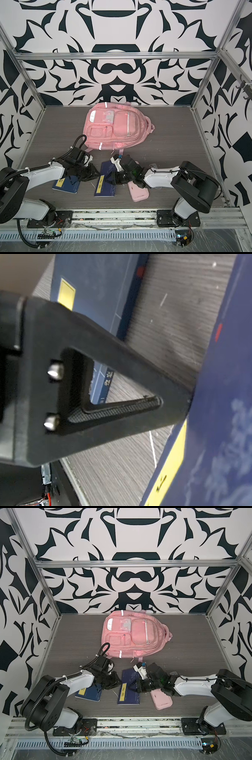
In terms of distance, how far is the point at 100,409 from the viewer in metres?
0.126

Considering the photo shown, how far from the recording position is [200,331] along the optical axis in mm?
138

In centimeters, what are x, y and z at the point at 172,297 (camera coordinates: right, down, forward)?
(3.0, -4.7, 16.0)

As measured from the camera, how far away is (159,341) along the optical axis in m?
0.171

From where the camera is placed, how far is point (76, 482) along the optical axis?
0.293 meters

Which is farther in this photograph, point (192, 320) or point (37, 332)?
point (192, 320)

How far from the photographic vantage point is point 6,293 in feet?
0.342

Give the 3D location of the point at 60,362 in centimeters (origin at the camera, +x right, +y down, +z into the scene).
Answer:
(-2.6, -0.6, 11.1)

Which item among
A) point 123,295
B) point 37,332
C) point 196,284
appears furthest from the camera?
point 123,295

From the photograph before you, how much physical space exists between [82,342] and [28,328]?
19 millimetres

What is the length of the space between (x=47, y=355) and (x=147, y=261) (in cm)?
11.4

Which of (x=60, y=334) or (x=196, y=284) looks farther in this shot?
(x=196, y=284)

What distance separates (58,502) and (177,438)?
0.764 feet

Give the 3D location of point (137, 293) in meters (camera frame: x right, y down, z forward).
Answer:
(0.010, -0.059, 0.194)

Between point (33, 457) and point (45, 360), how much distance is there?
1.57 inches

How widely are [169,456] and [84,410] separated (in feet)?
0.181

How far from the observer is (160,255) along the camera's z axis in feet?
0.565

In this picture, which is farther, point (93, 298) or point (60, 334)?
point (93, 298)

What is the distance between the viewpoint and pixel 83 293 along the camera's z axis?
253 millimetres

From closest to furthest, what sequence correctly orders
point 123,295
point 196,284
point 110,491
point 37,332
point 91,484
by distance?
point 37,332 < point 196,284 < point 123,295 < point 110,491 < point 91,484

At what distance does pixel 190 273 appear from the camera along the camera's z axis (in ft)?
0.482

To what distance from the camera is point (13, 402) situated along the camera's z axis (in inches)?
4.29
